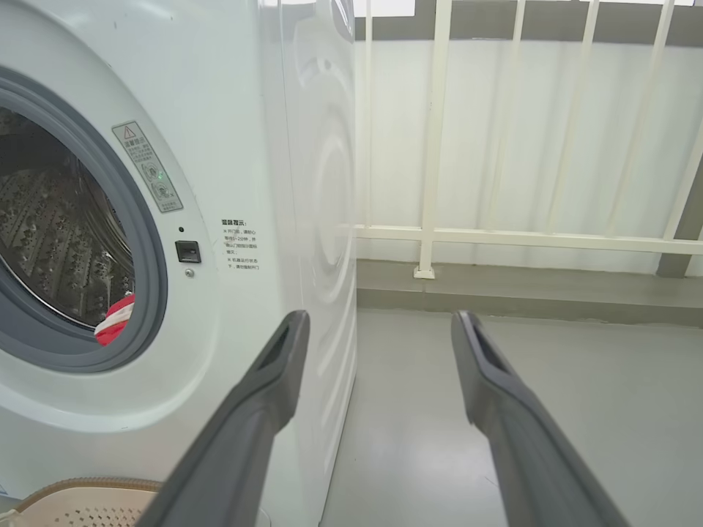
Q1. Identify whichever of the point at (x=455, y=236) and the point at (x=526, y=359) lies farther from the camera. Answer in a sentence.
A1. Between the point at (x=455, y=236) and the point at (x=526, y=359), the more distant from the lens is the point at (x=455, y=236).

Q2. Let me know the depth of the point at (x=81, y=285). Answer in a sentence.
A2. The point at (x=81, y=285) lies at roughly 0.650 m from the camera.

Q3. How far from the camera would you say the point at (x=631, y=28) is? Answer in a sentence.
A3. The point at (x=631, y=28) has a depth from the camera of 0.886 m.

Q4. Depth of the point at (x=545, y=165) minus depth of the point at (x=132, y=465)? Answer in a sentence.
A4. The point at (x=545, y=165) is more remote from the camera than the point at (x=132, y=465) by 0.588 m.

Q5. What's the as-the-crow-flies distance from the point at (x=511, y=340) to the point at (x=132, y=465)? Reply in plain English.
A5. Straight-line distance, the point at (x=511, y=340) to the point at (x=132, y=465): 0.895 m.

